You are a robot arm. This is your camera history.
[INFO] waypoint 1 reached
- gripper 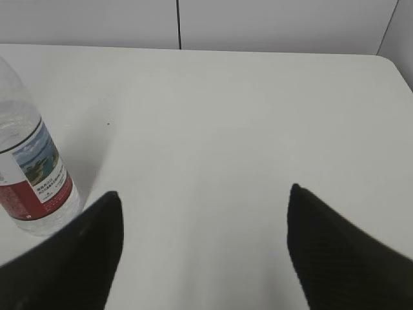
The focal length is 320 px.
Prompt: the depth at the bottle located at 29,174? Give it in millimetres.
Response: Approx. 264 mm

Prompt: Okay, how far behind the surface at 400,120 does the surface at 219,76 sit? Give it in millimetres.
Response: Approx. 83 mm

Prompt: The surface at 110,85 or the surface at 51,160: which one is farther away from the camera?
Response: The surface at 110,85

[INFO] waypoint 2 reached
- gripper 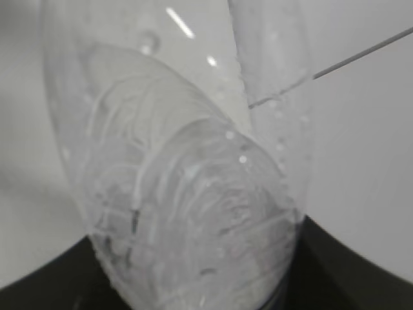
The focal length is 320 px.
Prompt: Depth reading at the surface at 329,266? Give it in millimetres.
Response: Approx. 71 mm

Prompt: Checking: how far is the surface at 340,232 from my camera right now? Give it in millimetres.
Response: Approx. 398 mm

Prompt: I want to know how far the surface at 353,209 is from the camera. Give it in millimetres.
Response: Approx. 396 mm

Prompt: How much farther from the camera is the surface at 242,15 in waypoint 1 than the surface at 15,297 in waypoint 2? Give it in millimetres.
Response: 524 mm

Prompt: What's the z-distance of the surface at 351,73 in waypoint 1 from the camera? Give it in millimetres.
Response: Approx. 539 mm

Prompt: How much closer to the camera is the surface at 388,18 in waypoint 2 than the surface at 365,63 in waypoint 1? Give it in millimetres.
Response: 183 mm

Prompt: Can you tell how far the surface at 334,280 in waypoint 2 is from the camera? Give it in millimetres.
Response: Approx. 65 mm

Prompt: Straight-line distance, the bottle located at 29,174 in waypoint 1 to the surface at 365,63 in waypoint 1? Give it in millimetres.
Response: Approx. 543 mm

